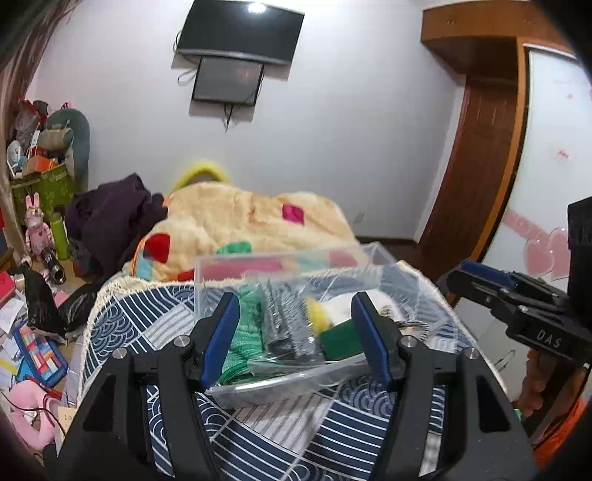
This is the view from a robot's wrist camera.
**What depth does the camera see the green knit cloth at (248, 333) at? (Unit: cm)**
18.6 cm

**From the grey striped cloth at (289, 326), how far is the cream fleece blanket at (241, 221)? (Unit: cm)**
55.1 cm

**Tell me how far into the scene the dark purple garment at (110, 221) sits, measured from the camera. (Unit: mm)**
461 mm

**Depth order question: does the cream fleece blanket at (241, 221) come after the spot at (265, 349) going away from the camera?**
Yes

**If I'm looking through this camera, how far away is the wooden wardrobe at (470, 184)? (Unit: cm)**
161.3 cm

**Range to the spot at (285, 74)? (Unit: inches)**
46.9 in

